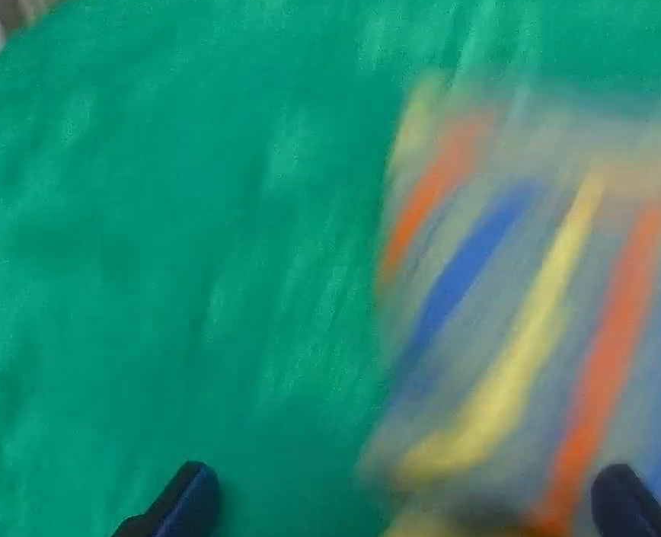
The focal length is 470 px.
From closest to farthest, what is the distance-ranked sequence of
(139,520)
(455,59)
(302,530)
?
(139,520) → (302,530) → (455,59)

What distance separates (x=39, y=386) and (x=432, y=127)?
184 millimetres

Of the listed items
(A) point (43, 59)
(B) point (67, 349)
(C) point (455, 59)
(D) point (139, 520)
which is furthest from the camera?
(A) point (43, 59)

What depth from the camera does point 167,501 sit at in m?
0.087

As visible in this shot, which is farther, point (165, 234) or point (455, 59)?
point (455, 59)

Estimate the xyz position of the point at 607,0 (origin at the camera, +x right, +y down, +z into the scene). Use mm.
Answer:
(209, -229, 287)

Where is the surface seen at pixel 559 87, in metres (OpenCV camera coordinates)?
(0.109, -0.094, 0.201)

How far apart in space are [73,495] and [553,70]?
28.0 centimetres

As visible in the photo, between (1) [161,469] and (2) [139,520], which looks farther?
(1) [161,469]

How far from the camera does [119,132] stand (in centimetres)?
23.4

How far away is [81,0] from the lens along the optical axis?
546mm

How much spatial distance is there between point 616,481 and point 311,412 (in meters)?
0.079

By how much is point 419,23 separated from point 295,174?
0.154m

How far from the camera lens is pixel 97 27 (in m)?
0.400

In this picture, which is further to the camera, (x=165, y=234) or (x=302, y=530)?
(x=165, y=234)

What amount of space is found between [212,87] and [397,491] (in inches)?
8.76

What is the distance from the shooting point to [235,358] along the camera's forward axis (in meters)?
0.137

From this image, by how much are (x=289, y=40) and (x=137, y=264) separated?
6.87 inches

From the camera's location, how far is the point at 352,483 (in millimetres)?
108

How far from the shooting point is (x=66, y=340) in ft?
0.505

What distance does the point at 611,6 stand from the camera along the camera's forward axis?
10.90 inches

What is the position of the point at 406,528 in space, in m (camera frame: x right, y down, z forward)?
(0.017, 0.061, 0.098)

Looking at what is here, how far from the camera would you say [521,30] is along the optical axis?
247 millimetres
